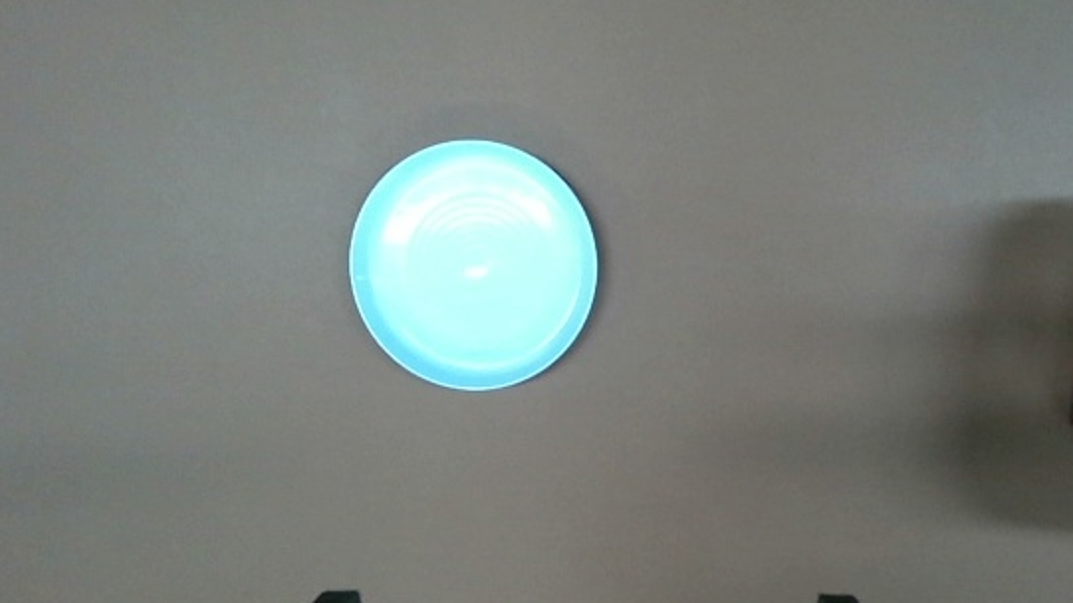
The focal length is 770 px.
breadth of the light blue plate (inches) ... 7
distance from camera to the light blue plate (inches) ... 23
